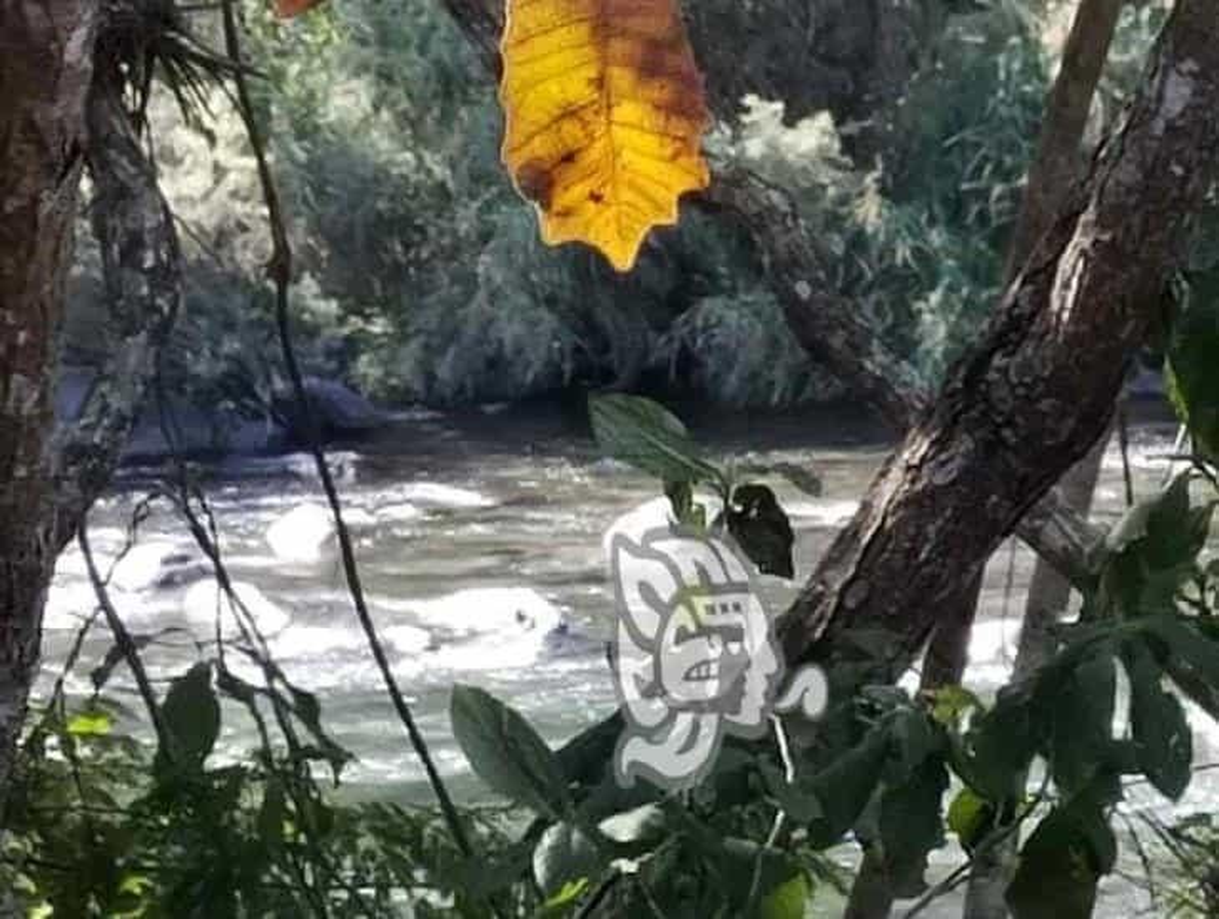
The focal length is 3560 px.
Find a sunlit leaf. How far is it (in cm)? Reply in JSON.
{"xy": [648, 440], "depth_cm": 330.0}
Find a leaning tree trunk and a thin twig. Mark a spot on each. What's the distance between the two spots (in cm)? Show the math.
Leaning tree trunk: at (122, 289), depth ≈ 388.7 cm
Thin twig: at (126, 644), depth ≈ 390.8 cm
Difference across the image ≈ 38.8 cm
Depth difference = 390.8 - 388.7 = 2.1 cm
Distance = √(difference across the image² + depth difference²) = √(38.8² + 2.1²) = 38.9 cm
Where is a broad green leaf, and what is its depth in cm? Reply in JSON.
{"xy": [1158, 726], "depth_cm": 295.0}
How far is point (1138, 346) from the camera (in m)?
3.437
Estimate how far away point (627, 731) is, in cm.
336.3
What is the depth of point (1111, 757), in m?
2.976
